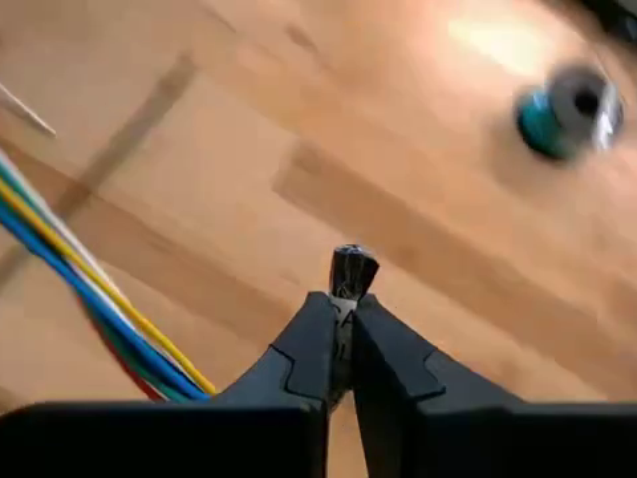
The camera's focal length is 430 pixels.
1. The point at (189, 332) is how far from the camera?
Approximately 23.6 cm.
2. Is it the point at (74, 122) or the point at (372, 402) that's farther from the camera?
The point at (74, 122).
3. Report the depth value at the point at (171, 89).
Approximately 26.8 cm.
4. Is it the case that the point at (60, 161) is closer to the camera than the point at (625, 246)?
Yes.
